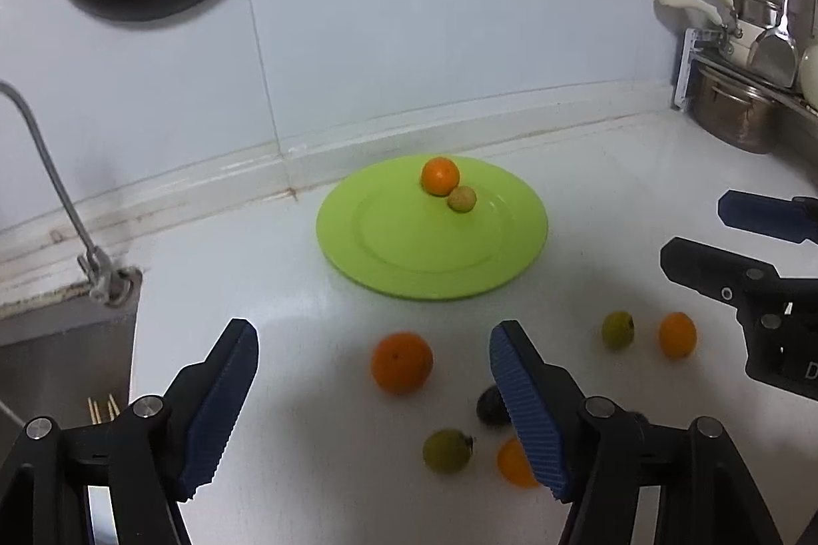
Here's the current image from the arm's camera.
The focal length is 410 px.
To fit around the small orange located at <402, 362>, the fingers should spread 3.9 cm.
The picture puts the green plate located at <395, 238> at a depth of 37.8 cm.
The vector from the dark fruit located at <491, 410> to the green plate located at <395, 238> has a length of 19.2 cm.
